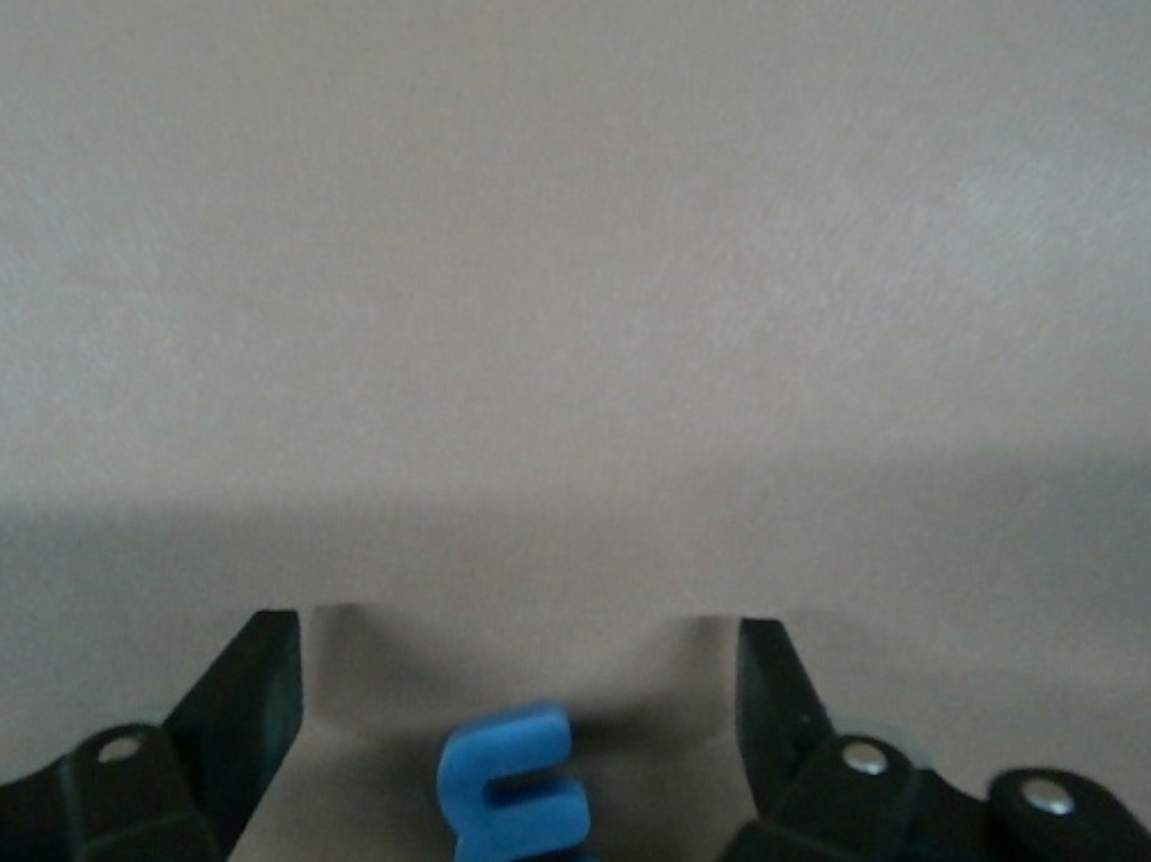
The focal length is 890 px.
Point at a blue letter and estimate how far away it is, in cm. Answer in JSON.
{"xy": [515, 794], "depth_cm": 14.5}
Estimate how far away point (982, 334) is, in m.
0.16
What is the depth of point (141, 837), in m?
0.09
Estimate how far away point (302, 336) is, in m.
0.16
